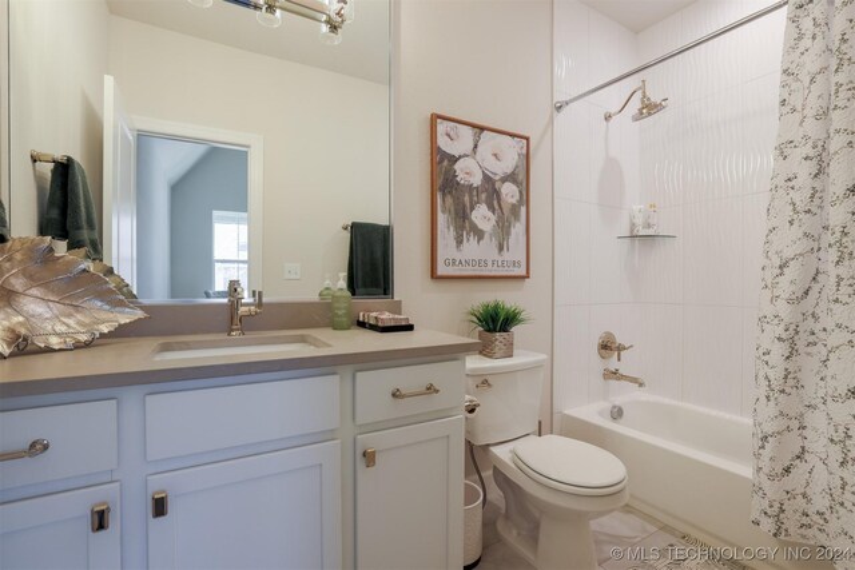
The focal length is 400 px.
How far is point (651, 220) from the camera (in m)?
2.29
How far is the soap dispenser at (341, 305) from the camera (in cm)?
140.3
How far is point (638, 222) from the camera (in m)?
2.31
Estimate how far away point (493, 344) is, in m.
1.65
